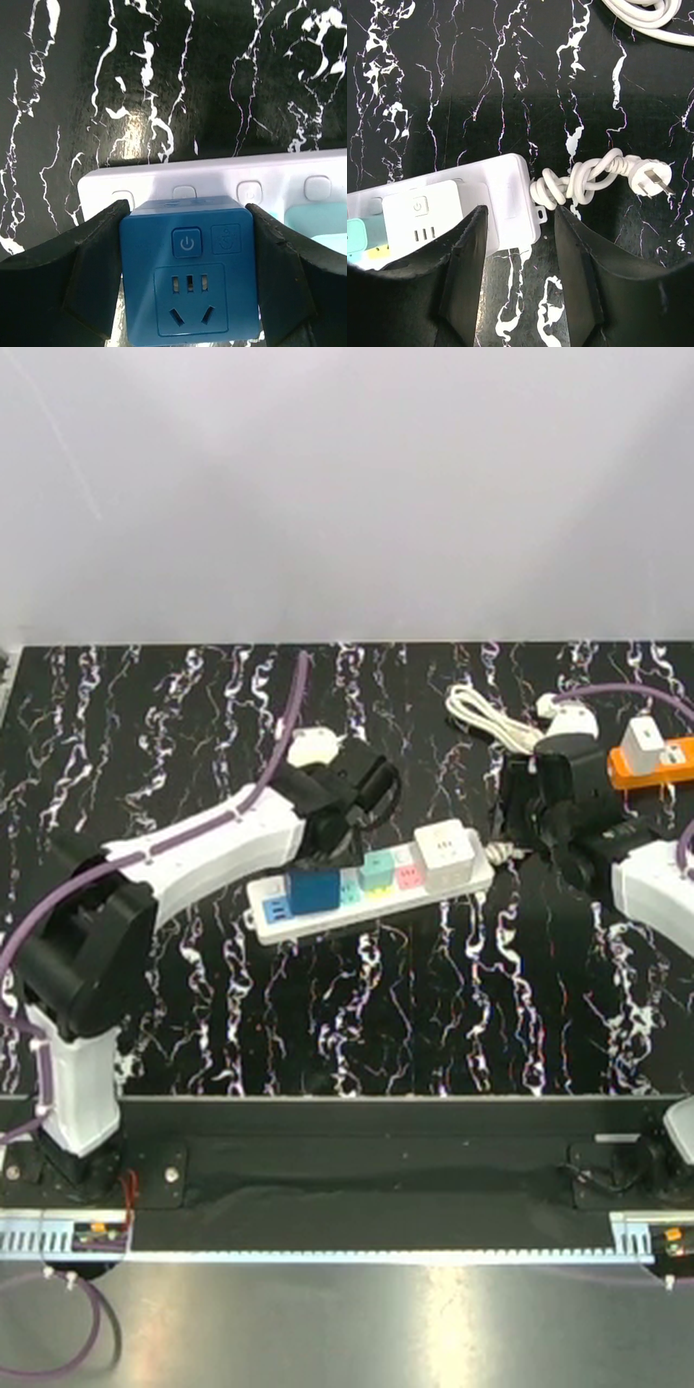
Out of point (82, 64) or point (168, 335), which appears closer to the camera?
point (168, 335)

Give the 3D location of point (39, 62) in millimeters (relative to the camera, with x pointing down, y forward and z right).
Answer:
(-79, 206, -95)

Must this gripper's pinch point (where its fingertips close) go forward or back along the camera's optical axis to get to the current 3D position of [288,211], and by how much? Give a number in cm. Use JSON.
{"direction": "forward", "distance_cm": 2.0}

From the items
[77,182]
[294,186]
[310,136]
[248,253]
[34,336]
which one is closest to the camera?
[34,336]

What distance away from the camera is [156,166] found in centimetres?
19.9

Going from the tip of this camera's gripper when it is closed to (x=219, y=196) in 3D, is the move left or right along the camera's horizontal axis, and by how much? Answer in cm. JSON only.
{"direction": "right", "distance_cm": 2.1}

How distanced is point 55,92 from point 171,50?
0.295ft

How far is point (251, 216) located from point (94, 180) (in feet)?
0.385

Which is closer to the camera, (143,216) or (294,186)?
(143,216)

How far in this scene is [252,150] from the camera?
19.9 centimetres

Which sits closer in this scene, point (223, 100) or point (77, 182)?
point (223, 100)

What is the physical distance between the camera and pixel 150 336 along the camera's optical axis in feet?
0.393

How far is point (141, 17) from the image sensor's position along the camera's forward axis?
188mm

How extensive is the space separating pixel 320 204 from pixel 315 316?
4.48 inches

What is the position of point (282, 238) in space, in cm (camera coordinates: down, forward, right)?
(2.3, 9.5, 3.8)

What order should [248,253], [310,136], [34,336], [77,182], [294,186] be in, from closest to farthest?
[34,336] < [248,253] < [294,186] < [310,136] < [77,182]

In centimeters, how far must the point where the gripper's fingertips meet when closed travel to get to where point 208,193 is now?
3.4

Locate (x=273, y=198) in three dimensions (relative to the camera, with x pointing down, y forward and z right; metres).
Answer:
(0.016, 0.172, 0.062)

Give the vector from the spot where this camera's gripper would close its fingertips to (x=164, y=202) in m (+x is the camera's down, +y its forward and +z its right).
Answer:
(-0.004, 0.016, -0.013)

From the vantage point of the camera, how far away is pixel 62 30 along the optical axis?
0.198m

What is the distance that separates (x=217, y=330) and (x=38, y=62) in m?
0.205

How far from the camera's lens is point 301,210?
0.164 meters

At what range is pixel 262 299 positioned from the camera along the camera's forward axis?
11.7cm

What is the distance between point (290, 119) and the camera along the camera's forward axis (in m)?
0.190

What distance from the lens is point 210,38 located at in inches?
7.28

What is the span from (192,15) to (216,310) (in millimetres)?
174

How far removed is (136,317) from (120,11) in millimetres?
184
